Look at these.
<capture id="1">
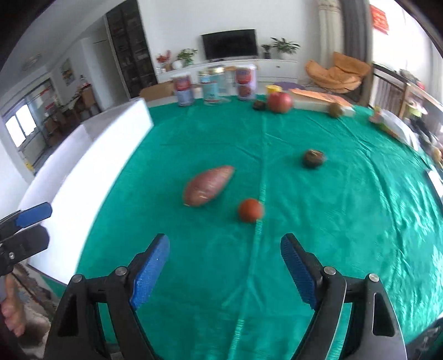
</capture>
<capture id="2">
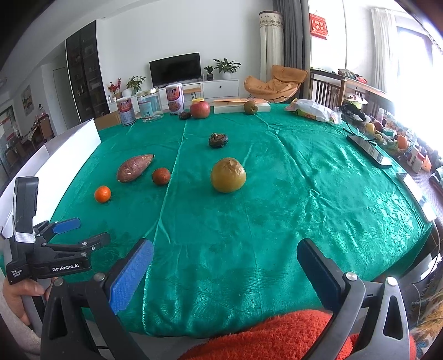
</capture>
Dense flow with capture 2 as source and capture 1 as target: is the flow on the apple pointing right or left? Right.
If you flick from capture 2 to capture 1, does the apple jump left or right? Right.
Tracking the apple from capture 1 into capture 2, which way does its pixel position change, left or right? Left.
